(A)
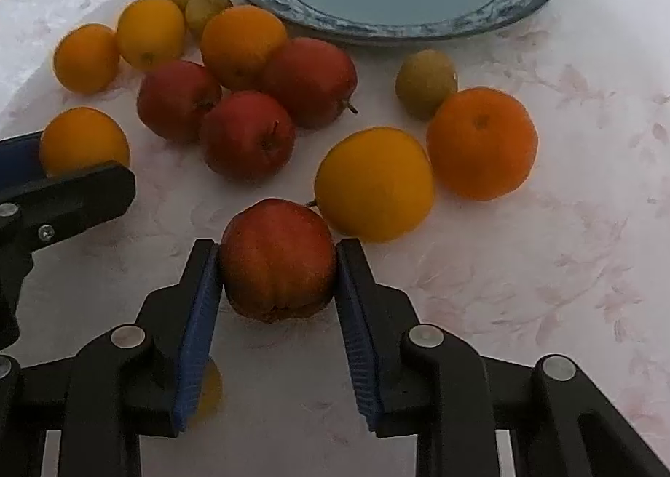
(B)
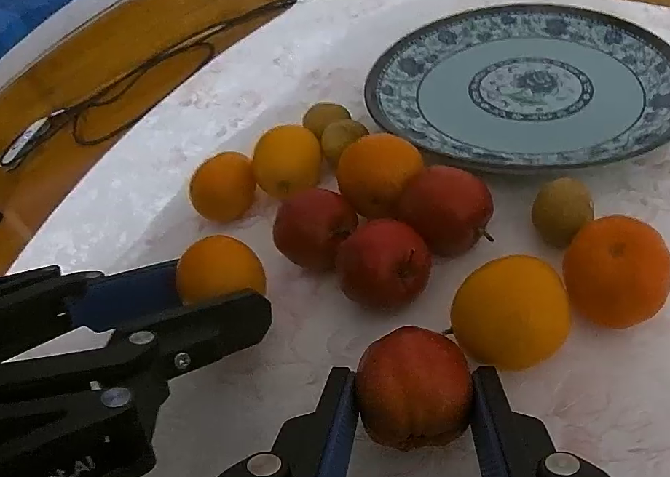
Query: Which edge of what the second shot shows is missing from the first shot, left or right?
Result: left
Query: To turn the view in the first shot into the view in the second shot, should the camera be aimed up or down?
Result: up
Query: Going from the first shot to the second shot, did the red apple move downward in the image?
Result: yes
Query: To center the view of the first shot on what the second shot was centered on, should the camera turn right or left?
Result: left
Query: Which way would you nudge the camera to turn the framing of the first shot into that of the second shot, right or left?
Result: left
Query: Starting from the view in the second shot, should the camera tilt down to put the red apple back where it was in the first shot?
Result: yes
